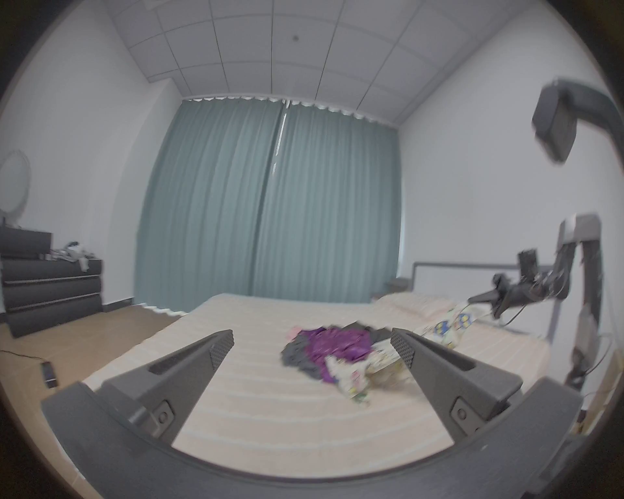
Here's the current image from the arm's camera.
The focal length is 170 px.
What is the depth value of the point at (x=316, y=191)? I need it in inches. Approximately 74.0 inches.
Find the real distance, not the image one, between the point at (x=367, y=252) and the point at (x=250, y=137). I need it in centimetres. Approximately 199.8 centimetres.
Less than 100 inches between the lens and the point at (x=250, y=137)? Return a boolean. True
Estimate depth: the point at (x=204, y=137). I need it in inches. Approximately 65.3 inches.
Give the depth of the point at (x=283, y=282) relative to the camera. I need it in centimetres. Approximately 177.9 centimetres.
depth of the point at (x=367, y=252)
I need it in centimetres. Approximately 197.5 centimetres.
